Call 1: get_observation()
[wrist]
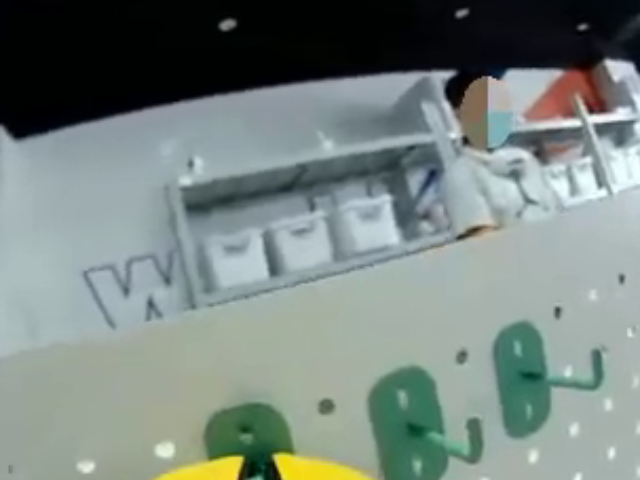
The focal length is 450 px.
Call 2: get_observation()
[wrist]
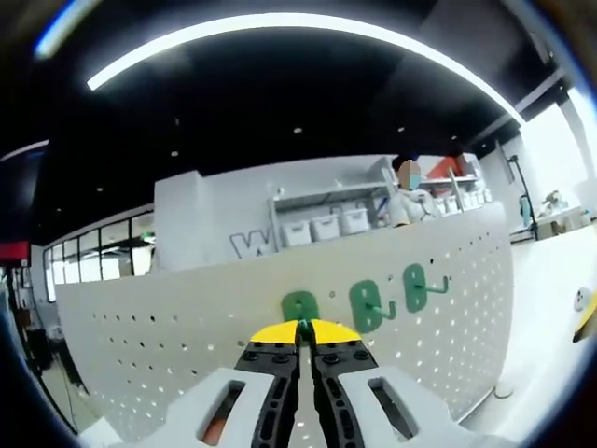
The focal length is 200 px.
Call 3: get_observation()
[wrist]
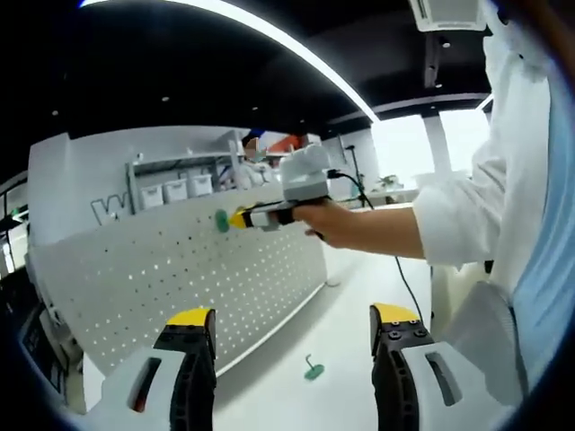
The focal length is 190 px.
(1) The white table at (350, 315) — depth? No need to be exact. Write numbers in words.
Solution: Eighteen inches.
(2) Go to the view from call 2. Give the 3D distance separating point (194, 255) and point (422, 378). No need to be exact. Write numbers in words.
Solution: One hundred two inches.
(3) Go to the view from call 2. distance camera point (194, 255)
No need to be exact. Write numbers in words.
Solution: Eighty-nine inches.
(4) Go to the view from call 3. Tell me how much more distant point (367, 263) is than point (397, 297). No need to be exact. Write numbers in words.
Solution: Eleven inches.
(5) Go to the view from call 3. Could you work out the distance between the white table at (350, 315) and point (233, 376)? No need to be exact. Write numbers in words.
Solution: Thirteen inches.
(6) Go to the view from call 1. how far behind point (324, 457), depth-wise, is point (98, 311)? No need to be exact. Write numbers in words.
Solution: Eighty-seven inches.
